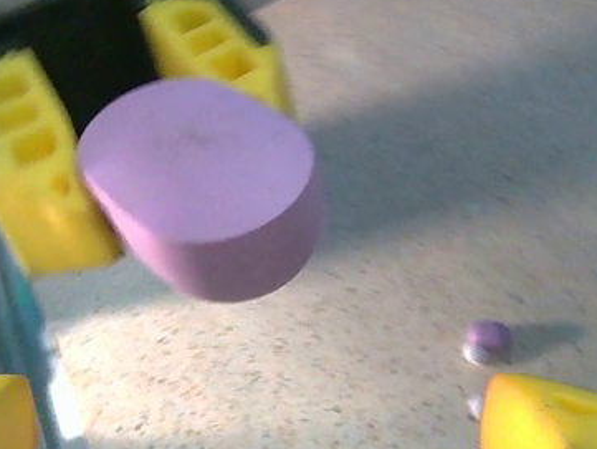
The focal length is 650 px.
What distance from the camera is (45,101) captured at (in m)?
0.155

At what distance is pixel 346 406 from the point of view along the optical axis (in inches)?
14.53

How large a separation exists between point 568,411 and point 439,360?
0.978 feet

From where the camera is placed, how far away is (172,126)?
13.8 cm

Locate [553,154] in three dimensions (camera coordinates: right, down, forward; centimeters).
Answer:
(16.7, -4.6, 43.6)

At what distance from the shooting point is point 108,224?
0.141m

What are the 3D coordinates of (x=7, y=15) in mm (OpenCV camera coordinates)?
(-86, -61, 180)

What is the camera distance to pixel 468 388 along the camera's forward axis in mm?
357

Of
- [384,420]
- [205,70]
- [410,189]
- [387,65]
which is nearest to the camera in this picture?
[205,70]

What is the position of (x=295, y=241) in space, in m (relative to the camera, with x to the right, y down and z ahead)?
(-0.001, 0.003, 0.127)

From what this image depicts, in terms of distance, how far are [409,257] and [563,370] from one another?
109 millimetres

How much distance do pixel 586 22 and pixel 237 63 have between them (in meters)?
0.431

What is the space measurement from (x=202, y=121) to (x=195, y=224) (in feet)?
0.091

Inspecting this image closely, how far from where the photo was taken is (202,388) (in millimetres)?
399

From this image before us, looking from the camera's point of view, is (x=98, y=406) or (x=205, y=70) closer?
(x=205, y=70)

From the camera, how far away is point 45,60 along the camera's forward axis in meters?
0.188

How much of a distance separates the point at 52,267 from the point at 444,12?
1.620 ft

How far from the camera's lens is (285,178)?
0.123 metres

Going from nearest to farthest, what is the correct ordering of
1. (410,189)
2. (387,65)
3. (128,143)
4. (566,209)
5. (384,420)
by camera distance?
(128,143) → (384,420) → (566,209) → (410,189) → (387,65)

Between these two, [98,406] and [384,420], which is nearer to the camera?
[384,420]

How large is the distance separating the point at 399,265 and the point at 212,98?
0.952 ft

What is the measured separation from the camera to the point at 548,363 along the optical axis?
0.354 meters

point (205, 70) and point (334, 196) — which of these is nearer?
point (205, 70)
